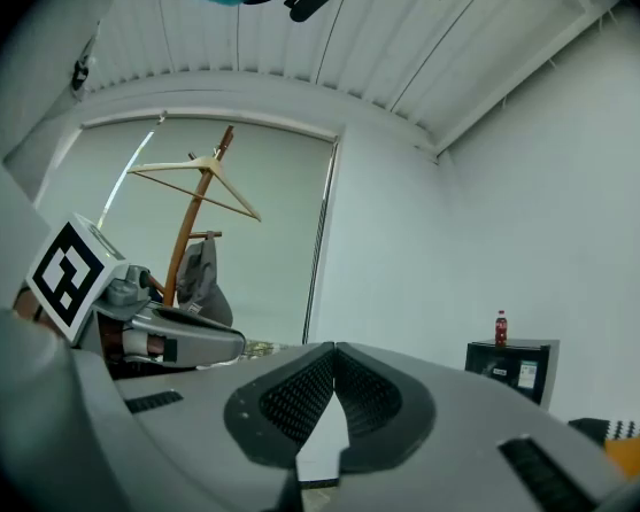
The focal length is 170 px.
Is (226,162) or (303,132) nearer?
(226,162)

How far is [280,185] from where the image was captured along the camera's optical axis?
1179 mm

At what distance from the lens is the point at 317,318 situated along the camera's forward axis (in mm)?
824

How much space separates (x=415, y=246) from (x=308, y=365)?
3.783ft

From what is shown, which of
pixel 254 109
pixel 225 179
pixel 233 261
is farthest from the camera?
pixel 254 109

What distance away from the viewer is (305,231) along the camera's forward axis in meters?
1.138

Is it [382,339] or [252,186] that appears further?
[252,186]

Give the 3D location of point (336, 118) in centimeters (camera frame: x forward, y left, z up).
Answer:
(119.5, -11.3, 111.1)

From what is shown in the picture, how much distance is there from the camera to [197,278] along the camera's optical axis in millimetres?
434

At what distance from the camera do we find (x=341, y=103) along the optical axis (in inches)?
45.73

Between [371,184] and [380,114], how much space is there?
79.9 cm

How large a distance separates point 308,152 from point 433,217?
1111mm

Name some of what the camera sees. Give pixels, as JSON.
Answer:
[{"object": "red bottle", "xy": [501, 327]}]

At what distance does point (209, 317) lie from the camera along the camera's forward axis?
0.418m

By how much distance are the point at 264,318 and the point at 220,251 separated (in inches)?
19.03

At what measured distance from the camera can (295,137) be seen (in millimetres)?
1305

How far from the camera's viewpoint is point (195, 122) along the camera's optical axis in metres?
1.139

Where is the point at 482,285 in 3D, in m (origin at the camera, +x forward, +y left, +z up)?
(0.893, -1.094, -0.196)
